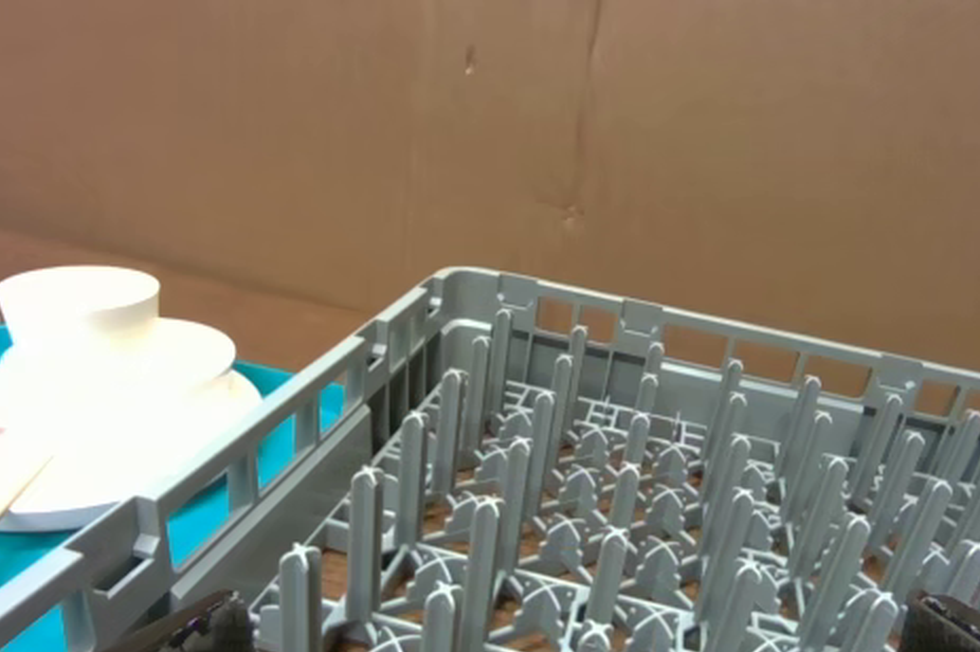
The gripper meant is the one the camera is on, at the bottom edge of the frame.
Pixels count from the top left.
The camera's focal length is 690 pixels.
Lateral shift needed to align the end effector with the round white plate at pixel 130,447? Reply in plain English. -> The side offset from the fingertips to the round white plate at pixel 130,447 works out to 242 mm to the left.
How far forward along the tool axis does the round white plate at pixel 130,447 sit relative to the gripper's fingertips? Reply in plain English. -> The remaining forward travel before the fingers are even with the round white plate at pixel 130,447 is 244 mm.
